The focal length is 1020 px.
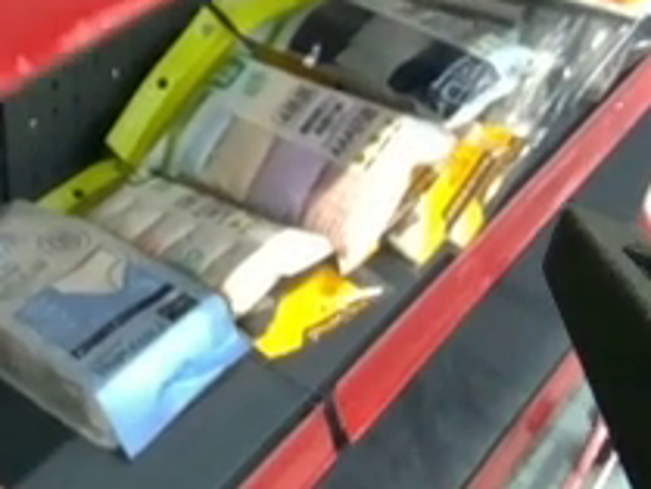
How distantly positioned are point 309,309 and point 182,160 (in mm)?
163

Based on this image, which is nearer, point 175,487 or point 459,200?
point 175,487

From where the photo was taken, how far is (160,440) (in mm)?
621

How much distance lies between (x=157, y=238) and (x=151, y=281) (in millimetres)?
54

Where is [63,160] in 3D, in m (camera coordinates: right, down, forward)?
(-0.208, -0.068, 0.799)

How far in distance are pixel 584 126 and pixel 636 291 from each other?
2.751 feet

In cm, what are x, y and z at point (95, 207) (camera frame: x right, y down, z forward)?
(-17.1, -2.8, 74.7)

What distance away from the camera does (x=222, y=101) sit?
80.0cm

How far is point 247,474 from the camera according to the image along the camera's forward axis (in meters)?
0.62

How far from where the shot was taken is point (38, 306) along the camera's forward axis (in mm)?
630

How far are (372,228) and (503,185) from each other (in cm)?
14.3

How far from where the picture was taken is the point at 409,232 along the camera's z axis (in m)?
0.78

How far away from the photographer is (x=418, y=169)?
0.77 metres

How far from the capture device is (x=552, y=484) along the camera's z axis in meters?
1.26

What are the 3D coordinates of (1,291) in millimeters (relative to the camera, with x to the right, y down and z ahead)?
(-209, 30, 637)

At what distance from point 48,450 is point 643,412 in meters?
0.53

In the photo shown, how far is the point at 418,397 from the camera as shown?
1184 mm

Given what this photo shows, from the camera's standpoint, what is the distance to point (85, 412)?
1.962ft

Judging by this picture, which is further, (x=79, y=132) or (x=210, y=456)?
(x=79, y=132)

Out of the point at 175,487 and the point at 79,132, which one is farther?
the point at 79,132

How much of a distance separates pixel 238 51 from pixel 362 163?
15.7cm
